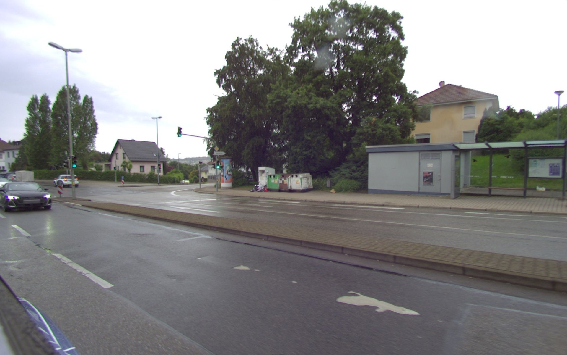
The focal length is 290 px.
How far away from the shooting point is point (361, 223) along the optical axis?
9.54 metres

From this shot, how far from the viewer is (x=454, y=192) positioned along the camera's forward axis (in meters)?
16.0

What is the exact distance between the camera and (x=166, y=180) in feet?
214

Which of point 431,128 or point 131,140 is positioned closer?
point 431,128

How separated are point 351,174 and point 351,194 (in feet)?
12.1

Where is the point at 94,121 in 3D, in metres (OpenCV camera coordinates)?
(-35.41, -10.24, 56.61)

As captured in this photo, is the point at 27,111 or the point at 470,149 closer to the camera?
the point at 470,149

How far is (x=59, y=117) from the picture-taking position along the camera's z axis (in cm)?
5368

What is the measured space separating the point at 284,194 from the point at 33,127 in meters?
57.7

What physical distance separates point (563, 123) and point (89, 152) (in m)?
64.3

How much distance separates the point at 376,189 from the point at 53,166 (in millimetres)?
57458

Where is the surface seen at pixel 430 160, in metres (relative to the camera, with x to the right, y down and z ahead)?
(9.52, -0.98, 18.52)

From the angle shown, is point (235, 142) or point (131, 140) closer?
point (235, 142)

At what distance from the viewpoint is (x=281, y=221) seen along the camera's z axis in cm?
1012

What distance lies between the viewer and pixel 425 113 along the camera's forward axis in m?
25.4

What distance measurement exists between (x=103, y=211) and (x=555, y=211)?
1932 cm

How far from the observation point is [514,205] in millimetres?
12781

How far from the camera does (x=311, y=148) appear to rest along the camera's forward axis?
1015 inches

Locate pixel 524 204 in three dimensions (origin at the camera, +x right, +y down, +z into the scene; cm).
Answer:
(1068, 119, 1280)

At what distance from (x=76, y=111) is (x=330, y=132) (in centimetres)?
4849

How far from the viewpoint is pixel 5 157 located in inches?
3134

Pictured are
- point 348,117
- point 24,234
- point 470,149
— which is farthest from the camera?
point 348,117

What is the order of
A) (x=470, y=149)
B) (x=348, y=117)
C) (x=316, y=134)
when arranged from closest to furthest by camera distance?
(x=470, y=149) < (x=316, y=134) < (x=348, y=117)
